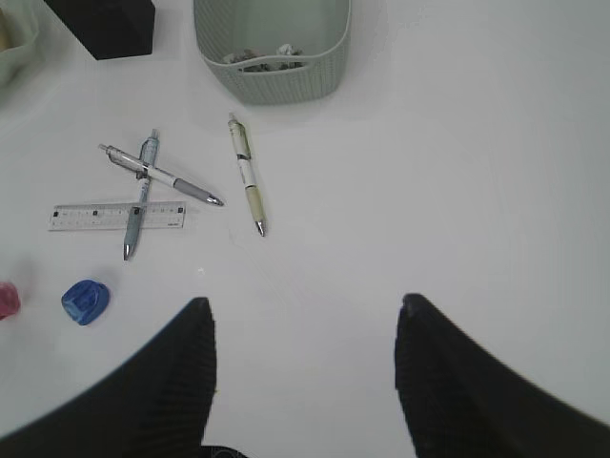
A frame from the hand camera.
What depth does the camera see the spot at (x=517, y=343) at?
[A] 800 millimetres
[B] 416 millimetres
[B] 416 millimetres
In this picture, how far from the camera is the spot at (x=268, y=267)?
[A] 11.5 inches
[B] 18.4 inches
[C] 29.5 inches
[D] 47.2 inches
[B] 18.4 inches
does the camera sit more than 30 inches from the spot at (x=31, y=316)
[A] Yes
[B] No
[B] No
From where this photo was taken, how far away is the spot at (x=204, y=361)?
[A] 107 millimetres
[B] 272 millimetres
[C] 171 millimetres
[A] 107 millimetres
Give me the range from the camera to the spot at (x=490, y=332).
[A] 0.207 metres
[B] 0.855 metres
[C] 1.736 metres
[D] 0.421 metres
[D] 0.421 metres
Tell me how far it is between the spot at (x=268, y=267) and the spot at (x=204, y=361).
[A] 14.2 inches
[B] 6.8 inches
[A] 14.2 inches
